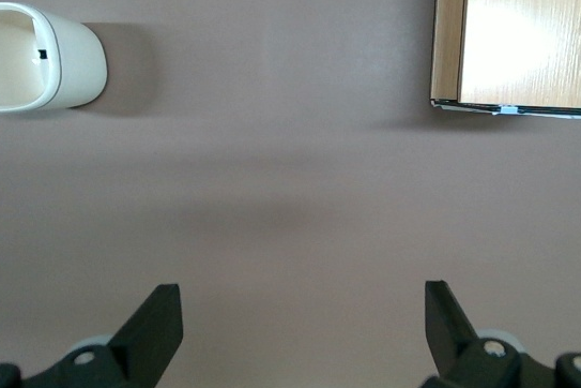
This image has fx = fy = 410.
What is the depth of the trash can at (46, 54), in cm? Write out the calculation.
Physical size ≈ 11.9 cm
Endpoints: (46, 12), (46, 108)
Size in pixels = 108 - 12 = 96 px
Distance from the camera = focal length * physical size / size in pixels = 410 * 11.9 / 96 = 50.8 cm
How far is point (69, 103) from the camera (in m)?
0.561
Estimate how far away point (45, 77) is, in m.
0.495
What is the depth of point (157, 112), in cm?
63.1
